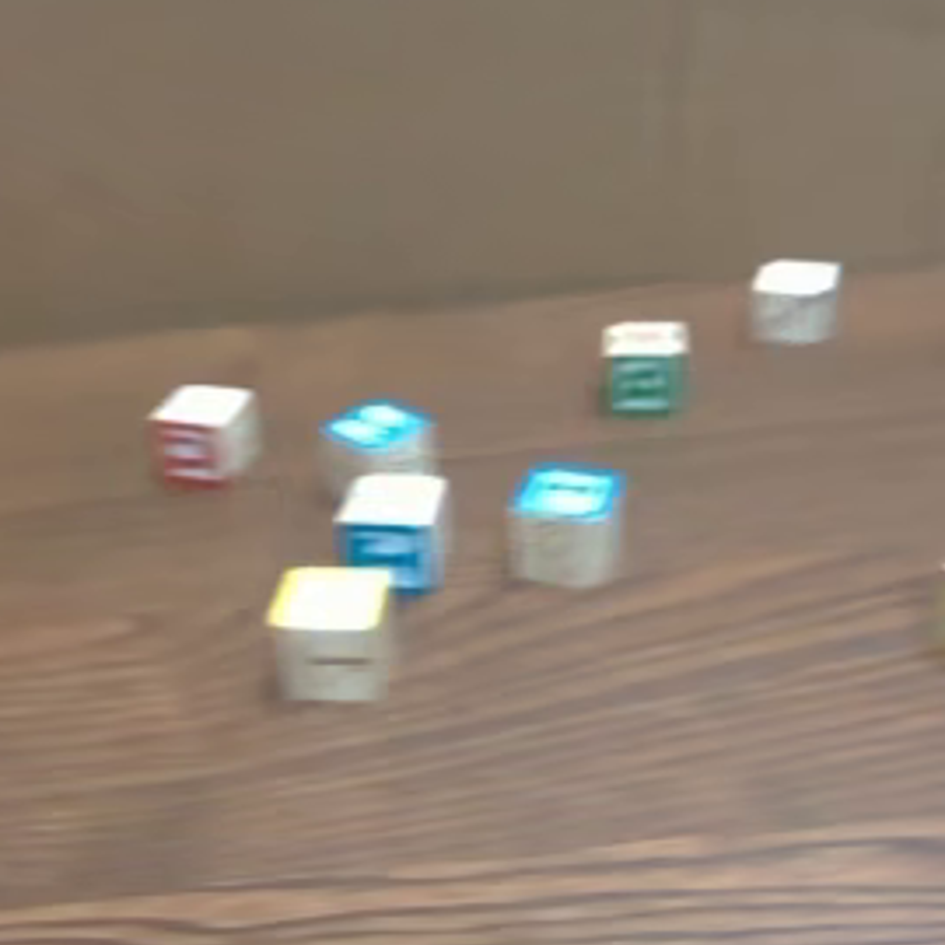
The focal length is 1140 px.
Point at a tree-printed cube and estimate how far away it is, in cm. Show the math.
Position in the image: (649, 348)
Endpoints: (645, 323), (645, 414)
Size in pixels = 414 - 323 = 91 px
Real size ≈ 3.9 cm
Distance from the camera = focal length × real size / size in pixels = 1140 × 3.9 / 91 = 48.9 cm
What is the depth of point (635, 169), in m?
0.596
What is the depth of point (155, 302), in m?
0.640
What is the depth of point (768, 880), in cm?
28.2
